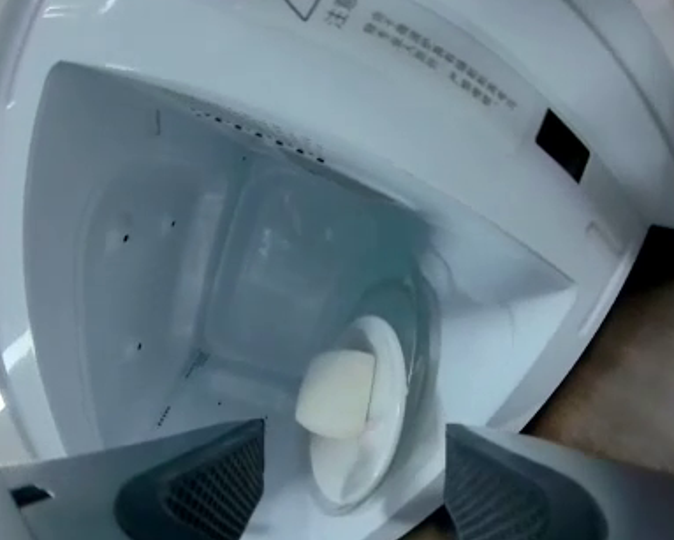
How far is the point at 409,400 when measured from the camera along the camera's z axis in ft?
0.47

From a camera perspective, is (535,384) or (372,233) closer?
(535,384)

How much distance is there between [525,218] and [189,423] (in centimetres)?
34.9

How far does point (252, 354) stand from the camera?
1.209 feet

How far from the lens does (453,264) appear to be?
0.528 feet

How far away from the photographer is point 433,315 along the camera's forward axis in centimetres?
16.3

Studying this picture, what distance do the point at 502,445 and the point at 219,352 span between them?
0.38 meters

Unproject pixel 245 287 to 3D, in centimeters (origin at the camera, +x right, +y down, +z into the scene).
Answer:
(-12.1, 2.2, 34.3)

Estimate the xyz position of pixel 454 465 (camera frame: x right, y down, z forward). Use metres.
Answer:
(0.041, 0.069, 0.074)

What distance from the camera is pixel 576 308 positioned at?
0.08 metres

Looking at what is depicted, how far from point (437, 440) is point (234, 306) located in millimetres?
306

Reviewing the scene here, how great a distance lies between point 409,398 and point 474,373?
1.95 inches

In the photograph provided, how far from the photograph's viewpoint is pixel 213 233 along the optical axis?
0.29m

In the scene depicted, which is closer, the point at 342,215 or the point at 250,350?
the point at 342,215

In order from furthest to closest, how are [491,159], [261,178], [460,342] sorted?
[261,178]
[460,342]
[491,159]

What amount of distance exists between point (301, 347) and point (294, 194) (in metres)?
0.21

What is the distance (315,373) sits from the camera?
0.18 meters

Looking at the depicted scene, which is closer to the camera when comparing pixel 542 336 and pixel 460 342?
pixel 542 336

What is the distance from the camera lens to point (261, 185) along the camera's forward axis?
0.30 meters

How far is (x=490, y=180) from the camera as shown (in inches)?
2.47

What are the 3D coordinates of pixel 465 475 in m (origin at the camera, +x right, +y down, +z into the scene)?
(0.042, 0.067, 0.066)

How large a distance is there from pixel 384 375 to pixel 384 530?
104mm

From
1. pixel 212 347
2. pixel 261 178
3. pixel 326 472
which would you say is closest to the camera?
pixel 326 472
